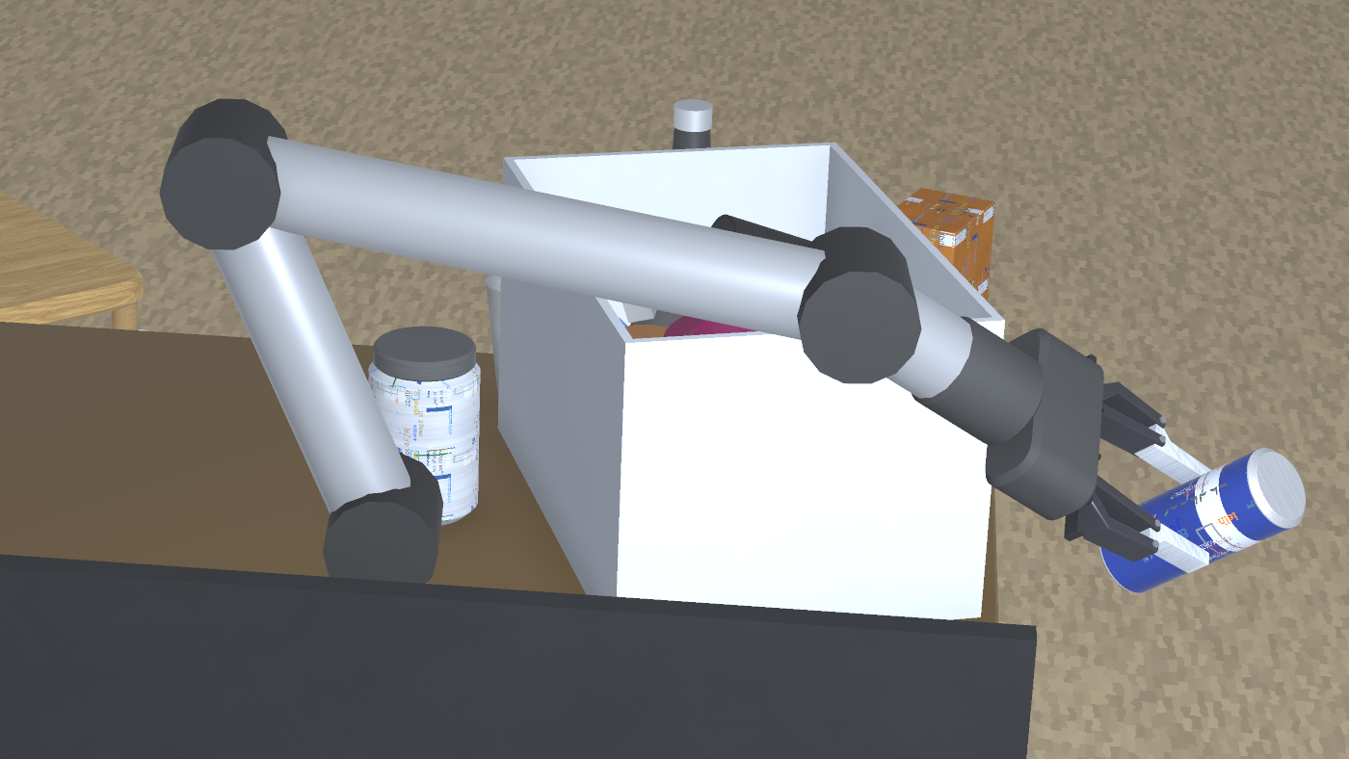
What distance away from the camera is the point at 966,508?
2.264 metres

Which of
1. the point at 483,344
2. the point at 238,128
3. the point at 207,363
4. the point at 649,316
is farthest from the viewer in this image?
the point at 483,344

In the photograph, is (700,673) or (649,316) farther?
(649,316)

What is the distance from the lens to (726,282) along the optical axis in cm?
195.2

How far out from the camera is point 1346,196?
5.483 m

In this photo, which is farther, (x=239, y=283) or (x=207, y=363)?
(x=207, y=363)

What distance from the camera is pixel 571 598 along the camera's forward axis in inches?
79.48

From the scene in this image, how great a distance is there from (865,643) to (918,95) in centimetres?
397.9

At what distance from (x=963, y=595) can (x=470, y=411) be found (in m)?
0.378

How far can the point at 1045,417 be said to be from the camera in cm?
201.0

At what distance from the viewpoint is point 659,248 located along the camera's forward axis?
1957mm

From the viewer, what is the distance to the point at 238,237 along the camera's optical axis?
78.21 inches

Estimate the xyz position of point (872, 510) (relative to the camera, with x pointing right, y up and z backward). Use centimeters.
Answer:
(13.3, -8.9, -224.6)

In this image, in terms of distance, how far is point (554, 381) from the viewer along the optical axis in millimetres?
2366

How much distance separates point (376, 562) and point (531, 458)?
0.402m

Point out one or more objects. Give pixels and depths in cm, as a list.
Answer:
- can [1218, 514]: 207.1 cm

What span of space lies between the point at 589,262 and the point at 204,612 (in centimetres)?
32.2

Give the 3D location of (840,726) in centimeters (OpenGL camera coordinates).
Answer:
(10.1, -21.1, -202.2)
